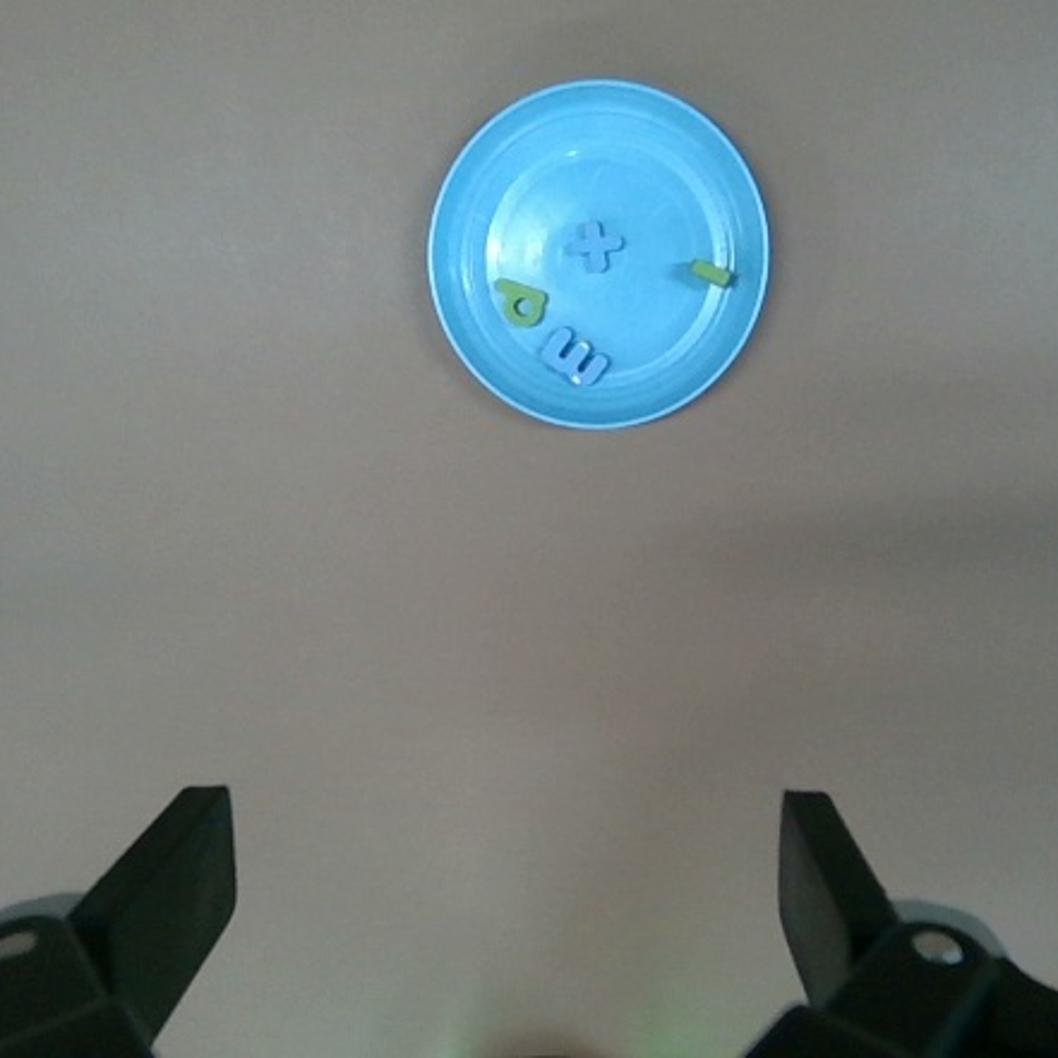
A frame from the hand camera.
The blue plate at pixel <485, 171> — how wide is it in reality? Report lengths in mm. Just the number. 201
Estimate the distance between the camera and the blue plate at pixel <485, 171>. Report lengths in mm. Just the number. 551
